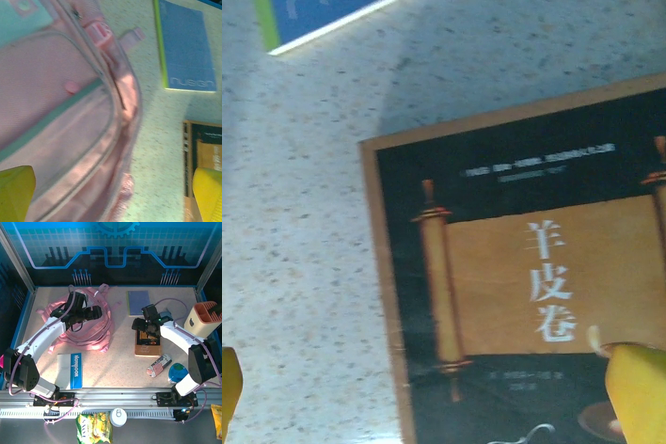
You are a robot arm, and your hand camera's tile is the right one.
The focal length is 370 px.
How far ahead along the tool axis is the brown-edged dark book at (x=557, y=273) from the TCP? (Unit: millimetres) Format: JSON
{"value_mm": 56}
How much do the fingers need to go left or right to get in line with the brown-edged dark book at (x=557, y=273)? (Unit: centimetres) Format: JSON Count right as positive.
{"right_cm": 5.4}
